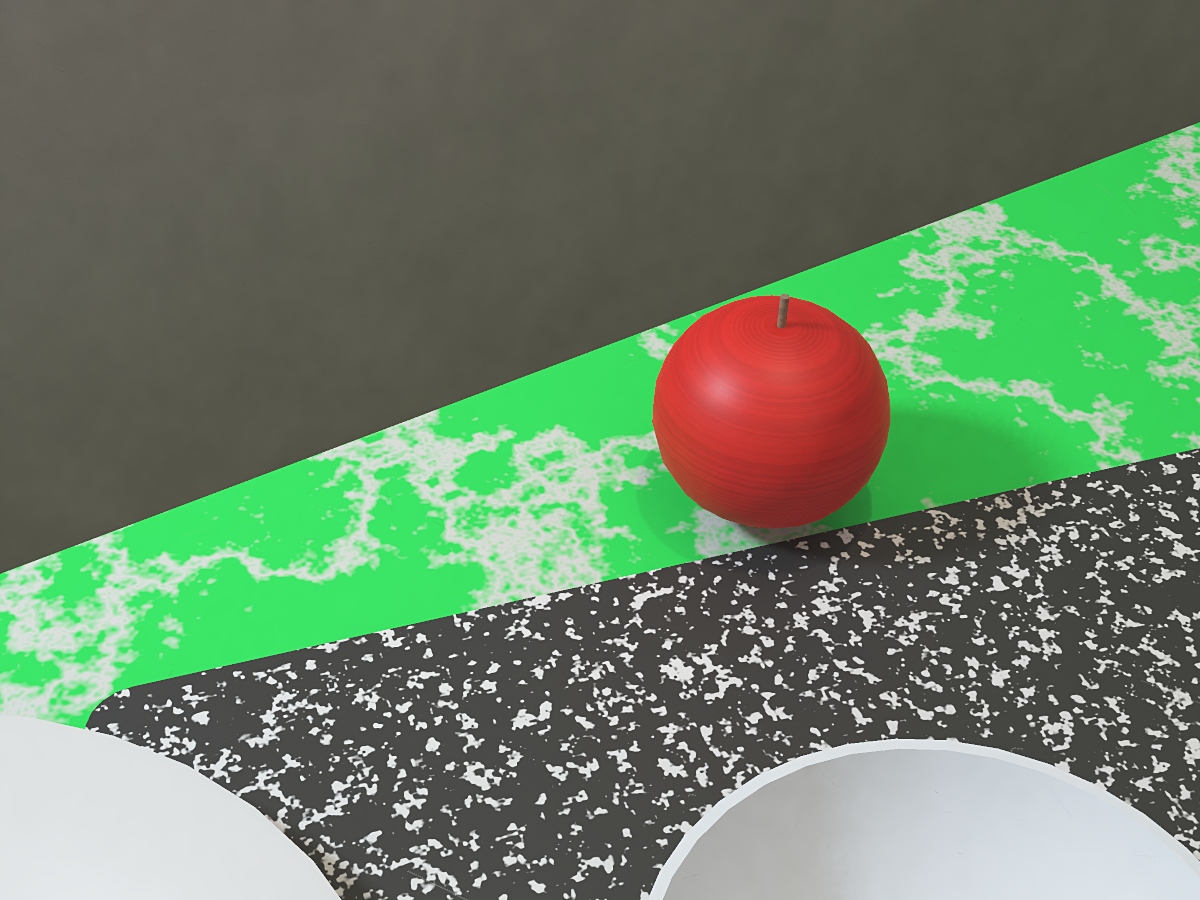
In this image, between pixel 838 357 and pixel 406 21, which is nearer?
pixel 838 357

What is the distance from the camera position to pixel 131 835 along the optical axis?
43.1cm

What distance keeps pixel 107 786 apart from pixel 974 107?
898 millimetres

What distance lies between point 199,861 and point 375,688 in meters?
0.076

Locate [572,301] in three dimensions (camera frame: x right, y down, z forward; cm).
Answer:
(-1.7, -8.9, 109.5)

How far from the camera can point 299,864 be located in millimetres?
421

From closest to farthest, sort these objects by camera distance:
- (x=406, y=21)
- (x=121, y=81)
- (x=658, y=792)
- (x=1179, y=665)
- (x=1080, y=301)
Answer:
(x=658, y=792) < (x=1179, y=665) < (x=1080, y=301) < (x=121, y=81) < (x=406, y=21)

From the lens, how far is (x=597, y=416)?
57.4 cm

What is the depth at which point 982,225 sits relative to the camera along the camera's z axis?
661 mm

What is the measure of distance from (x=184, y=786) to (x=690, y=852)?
0.411 feet

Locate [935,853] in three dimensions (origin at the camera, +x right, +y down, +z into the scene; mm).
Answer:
(79, 95, 430)

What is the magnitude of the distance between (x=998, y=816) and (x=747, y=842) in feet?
0.200

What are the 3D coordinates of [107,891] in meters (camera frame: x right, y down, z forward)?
(-0.115, 0.103, 0.424)

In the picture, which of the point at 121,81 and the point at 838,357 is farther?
the point at 121,81

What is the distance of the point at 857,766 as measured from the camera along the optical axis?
42.5 centimetres

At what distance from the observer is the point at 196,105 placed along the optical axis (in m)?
0.870

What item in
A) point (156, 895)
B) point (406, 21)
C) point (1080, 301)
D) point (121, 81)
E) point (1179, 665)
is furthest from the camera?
point (406, 21)

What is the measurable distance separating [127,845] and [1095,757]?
24.6cm

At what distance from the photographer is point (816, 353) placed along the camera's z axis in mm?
500

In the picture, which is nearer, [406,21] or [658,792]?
[658,792]

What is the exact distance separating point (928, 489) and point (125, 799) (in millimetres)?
254

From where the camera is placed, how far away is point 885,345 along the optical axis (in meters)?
0.606

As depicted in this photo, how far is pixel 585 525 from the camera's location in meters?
0.537
